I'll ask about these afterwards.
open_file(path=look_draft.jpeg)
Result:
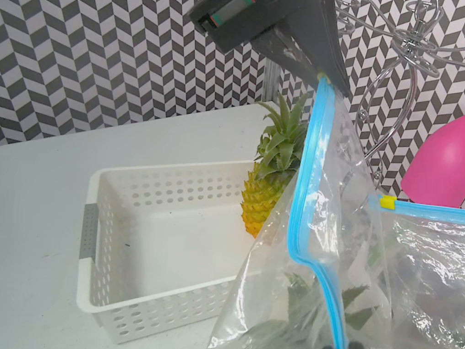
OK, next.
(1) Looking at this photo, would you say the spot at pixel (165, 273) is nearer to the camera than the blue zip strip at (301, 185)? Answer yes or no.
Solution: No
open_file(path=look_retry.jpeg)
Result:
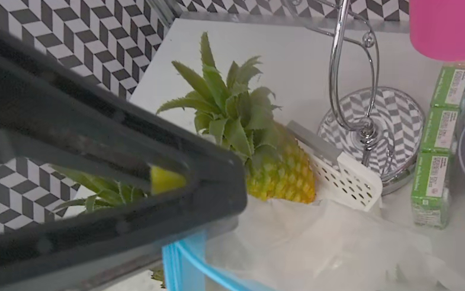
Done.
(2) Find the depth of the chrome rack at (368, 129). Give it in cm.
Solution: Approx. 47.9 cm
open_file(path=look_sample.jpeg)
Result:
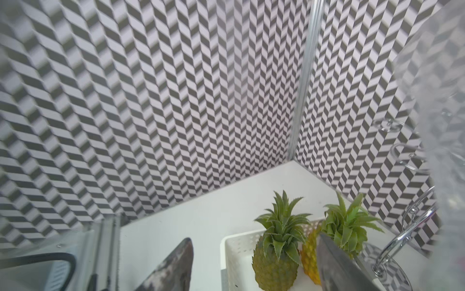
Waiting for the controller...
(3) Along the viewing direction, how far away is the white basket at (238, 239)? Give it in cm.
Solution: Approx. 38.7 cm
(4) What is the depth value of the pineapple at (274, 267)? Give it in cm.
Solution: Approx. 29.3 cm
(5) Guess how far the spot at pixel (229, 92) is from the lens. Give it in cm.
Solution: Approx. 52.2 cm
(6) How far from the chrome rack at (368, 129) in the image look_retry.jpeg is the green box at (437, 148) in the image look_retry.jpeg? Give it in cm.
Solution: Approx. 9.7 cm
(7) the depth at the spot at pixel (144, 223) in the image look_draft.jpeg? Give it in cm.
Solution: Approx. 52.1 cm
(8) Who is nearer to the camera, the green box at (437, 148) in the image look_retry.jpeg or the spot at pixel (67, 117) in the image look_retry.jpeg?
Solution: The spot at pixel (67, 117) in the image look_retry.jpeg
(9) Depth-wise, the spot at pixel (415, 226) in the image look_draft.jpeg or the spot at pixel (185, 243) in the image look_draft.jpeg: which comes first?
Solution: The spot at pixel (415, 226) in the image look_draft.jpeg
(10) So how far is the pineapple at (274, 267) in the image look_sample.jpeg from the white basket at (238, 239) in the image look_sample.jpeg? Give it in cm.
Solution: Approx. 11.4 cm
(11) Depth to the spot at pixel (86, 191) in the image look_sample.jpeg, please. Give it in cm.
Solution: Approx. 43.6 cm
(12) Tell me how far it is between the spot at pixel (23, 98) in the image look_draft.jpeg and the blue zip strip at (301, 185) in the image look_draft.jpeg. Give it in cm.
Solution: Approx. 65.7 cm
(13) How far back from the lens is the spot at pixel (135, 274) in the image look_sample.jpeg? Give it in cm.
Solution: Approx. 38.1 cm
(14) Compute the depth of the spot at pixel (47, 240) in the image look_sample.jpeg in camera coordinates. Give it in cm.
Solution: Approx. 43.2 cm
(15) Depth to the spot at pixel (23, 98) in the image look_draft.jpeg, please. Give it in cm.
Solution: Approx. 66.3 cm
